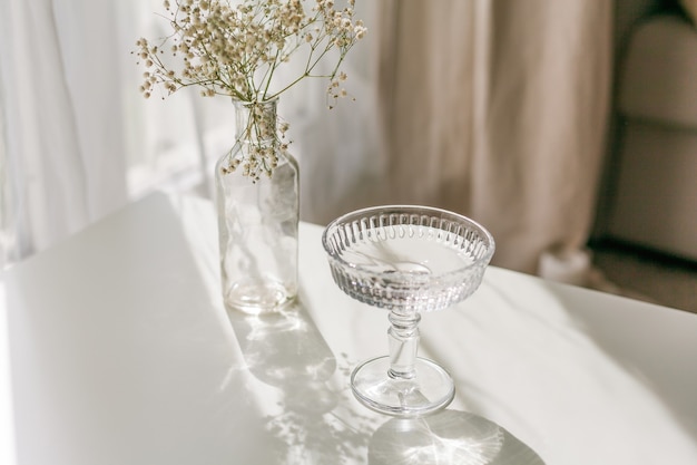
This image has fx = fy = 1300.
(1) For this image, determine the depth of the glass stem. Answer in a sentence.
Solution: That's 85.7 centimetres.
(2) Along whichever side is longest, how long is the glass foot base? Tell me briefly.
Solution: Roughly 6.9 centimetres.
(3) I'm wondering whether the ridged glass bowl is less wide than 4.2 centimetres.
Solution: nope
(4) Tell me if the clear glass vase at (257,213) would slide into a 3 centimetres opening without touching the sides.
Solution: nope
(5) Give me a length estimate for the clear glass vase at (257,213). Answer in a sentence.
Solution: It's about 14.9 centimetres long.
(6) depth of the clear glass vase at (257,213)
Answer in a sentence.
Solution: It's about 92.8 centimetres away.
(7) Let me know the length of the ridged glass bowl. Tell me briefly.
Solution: Looks like 14.1 centimetres.
